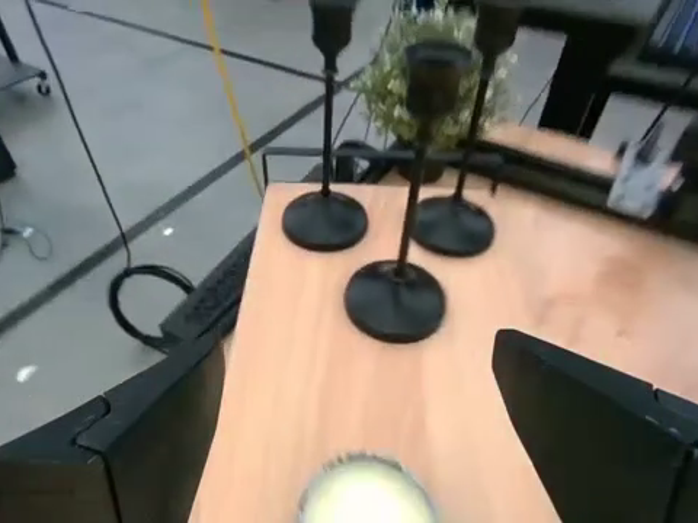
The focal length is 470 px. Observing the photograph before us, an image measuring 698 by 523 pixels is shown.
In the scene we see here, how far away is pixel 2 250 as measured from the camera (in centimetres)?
176.7

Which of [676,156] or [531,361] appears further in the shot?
[676,156]

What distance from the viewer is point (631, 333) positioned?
506 millimetres

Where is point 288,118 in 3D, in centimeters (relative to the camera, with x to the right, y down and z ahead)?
(-33.8, -79.3, 259.6)

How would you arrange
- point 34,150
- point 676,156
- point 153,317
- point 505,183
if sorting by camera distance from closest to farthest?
point 676,156 < point 505,183 < point 153,317 < point 34,150

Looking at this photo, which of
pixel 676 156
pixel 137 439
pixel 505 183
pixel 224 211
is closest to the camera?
pixel 137 439

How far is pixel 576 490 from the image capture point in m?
0.081

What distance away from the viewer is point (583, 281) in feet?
1.833

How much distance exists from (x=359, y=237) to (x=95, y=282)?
5.324 feet

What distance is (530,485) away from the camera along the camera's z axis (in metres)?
0.243

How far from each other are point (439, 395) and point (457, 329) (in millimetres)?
52

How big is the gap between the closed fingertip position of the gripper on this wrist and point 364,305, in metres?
0.200

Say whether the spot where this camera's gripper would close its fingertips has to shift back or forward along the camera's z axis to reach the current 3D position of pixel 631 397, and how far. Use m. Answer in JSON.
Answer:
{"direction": "back", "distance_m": 0.036}

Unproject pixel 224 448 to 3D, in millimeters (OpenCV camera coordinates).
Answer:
(-67, 100, 246)

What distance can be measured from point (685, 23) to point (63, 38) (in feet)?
12.550

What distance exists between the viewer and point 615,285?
0.556 m

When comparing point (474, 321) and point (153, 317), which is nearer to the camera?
point (474, 321)

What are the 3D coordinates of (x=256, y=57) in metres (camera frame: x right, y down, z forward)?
(-0.631, -1.389, 3.163)

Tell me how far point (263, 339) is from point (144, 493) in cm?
23.3

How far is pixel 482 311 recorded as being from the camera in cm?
32.4

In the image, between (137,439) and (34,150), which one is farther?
(34,150)

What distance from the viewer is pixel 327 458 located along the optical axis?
0.246m

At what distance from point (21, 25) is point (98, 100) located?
149.7 centimetres

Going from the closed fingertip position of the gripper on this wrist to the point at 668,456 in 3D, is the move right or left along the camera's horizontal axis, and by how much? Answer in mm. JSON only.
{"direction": "right", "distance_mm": 40}

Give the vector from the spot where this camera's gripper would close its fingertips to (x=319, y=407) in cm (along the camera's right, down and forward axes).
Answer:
(-1.9, 6.3, 15.7)

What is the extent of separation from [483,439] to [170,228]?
185.9cm

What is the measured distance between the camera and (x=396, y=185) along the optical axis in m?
0.671
